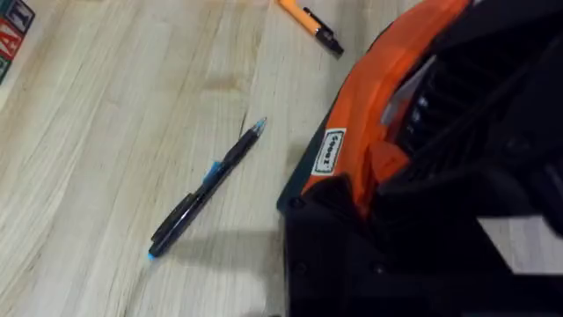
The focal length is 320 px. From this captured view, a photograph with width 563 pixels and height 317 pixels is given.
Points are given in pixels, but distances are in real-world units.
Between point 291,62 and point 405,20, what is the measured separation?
0.418 ft

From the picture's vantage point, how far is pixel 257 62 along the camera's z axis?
12.20 inches

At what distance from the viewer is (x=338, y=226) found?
145mm

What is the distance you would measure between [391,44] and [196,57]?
192mm

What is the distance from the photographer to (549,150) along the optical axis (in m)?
0.08

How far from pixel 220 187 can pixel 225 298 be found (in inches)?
3.39

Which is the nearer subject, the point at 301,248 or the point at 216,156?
the point at 301,248

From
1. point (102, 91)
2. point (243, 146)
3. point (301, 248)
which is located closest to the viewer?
point (301, 248)

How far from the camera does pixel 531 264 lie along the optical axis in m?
0.24

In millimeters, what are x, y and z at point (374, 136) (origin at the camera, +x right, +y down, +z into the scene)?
(55, -15, 185)

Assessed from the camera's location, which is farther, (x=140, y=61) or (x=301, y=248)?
(x=140, y=61)

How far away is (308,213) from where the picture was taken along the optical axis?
155 millimetres

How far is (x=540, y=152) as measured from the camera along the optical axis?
81 millimetres

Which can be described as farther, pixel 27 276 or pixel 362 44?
pixel 362 44

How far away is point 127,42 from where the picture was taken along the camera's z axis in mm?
323

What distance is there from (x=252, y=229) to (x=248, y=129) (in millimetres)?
84

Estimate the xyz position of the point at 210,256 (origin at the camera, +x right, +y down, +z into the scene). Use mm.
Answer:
(-53, 74, 250)

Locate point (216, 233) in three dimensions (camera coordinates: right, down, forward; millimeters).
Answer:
(-50, 57, 256)

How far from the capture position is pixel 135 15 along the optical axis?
33.5 centimetres

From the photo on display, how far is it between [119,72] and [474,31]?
0.30 metres

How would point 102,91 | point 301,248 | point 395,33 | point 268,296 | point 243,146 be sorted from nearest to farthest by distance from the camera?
point 301,248
point 395,33
point 268,296
point 243,146
point 102,91

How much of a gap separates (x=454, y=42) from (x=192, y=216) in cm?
21.2

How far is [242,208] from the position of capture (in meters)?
0.26
